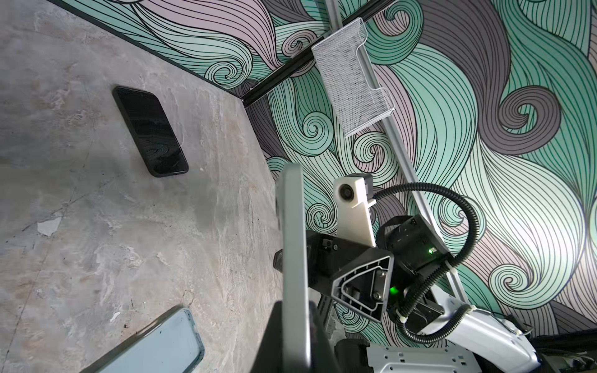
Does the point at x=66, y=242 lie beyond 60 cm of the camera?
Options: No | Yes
No

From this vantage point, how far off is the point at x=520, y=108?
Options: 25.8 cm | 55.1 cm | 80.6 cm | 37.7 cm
55.1 cm

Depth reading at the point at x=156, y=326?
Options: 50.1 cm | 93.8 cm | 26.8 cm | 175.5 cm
26.8 cm

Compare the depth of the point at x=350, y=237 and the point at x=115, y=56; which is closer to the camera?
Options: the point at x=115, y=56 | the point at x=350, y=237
the point at x=350, y=237

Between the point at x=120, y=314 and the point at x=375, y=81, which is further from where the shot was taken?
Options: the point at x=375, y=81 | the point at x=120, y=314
the point at x=375, y=81

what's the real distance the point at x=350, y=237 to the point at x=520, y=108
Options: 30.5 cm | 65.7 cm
65.7 cm

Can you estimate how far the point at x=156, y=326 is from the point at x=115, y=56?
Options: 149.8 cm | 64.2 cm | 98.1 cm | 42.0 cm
42.0 cm

